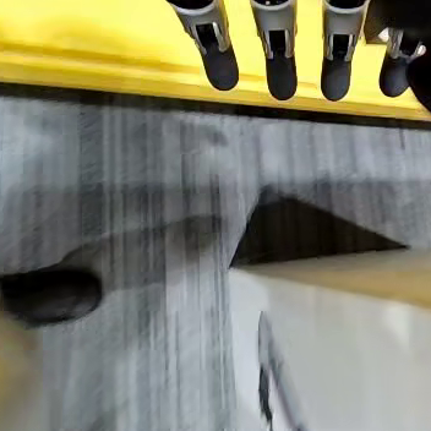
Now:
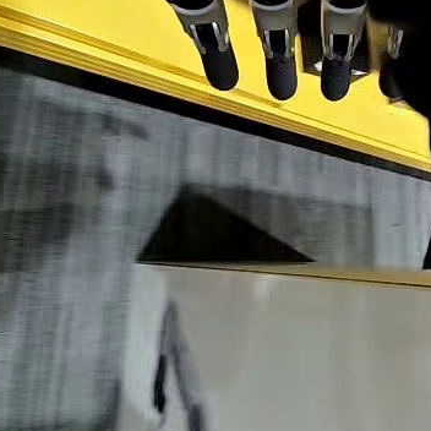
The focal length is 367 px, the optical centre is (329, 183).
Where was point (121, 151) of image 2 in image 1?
[201, 163]
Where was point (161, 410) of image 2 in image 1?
[269, 420]
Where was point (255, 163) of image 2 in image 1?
[331, 153]
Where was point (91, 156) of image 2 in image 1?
[175, 172]
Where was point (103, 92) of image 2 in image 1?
[175, 108]
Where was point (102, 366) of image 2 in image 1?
[213, 369]
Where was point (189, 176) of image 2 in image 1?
[267, 177]
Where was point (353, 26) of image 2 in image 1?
on the gripper
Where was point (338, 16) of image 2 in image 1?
on the gripper
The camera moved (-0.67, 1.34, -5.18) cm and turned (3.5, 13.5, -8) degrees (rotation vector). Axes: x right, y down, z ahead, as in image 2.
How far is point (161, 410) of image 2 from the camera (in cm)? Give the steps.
Same point in image 1: (269, 420)
Lens distortion: small
Without the rotation = (269, 420) rotated by (-3.5, -13.5, 8) degrees = (130, 456)
Parallax in y = 456 - 410 = 46 px
Pixels from centre = 456 - 183 = 273 px
Depth = (focal length * move down - pixels from centre * move ahead) / parallax = (367 * 1.34 - 273 * (-5.18)) / 46 = (491.78 - (-1414.14)) / 46 = 1905.92 / 46 = 41.4 cm
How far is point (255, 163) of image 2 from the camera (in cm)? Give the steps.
Same point in image 1: (331, 153)
Lens distortion: small
Without the rotation = (331, 153) rotated by (-3.5, -13.5, 8) degrees = (246, 169)
Parallax in x = 246 - 255 = -9 px, too small to triangulate
Estimated depth: about 69.9 cm
